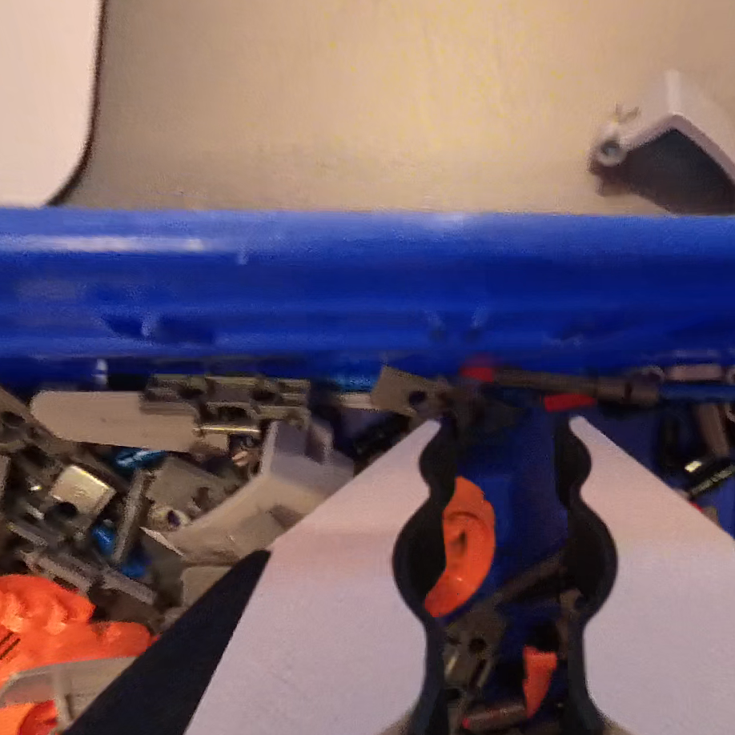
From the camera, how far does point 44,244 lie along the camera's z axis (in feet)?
0.248

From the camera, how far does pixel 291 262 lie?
0.077 meters

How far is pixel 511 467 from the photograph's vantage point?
169 millimetres

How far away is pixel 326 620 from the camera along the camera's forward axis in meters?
0.081

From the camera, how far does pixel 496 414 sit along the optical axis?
0.164 meters

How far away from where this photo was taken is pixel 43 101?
179 mm

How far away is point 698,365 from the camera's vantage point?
0.157m
